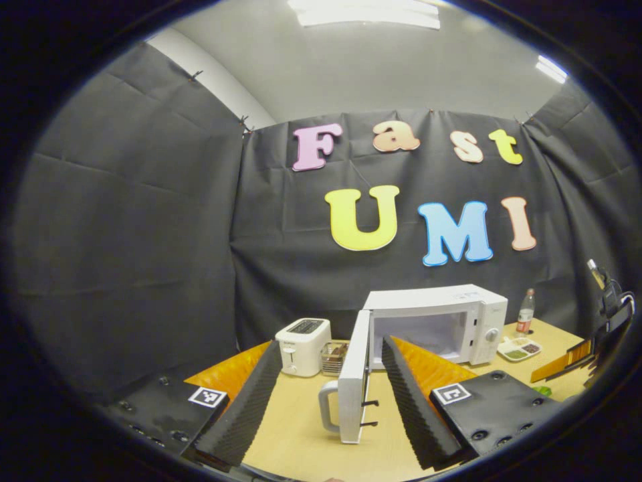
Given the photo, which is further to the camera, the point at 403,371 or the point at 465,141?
the point at 465,141

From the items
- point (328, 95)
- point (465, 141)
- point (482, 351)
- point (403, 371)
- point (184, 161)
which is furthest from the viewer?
point (328, 95)

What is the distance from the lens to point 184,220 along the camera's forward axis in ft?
2.552

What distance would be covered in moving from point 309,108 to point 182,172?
2360 mm

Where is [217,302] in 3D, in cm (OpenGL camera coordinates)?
(-48.3, -31.7, -87.0)

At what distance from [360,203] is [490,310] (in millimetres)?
767

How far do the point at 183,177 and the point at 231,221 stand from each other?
38.8 cm

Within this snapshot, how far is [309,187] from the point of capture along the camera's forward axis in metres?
1.069

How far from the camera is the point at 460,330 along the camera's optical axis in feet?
1.683

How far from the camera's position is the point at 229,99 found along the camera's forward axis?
1.668 m

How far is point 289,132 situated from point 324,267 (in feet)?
3.162

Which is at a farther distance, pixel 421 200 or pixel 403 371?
pixel 421 200

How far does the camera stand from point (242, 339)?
1006mm

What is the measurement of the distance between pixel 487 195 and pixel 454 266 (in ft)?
1.548

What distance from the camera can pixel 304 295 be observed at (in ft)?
3.146

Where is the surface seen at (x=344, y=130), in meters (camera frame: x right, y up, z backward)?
(0.131, 0.749, -1.112)

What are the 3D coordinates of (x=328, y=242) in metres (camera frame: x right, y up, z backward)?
(0.032, -0.005, -0.984)

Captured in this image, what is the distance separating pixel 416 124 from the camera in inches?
39.87

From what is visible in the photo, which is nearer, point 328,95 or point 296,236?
point 296,236

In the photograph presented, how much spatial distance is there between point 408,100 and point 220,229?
264.9 cm

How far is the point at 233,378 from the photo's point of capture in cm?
8.5

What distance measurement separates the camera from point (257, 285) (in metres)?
1.025

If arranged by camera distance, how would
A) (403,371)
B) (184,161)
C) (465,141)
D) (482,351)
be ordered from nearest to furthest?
(403,371)
(482,351)
(184,161)
(465,141)
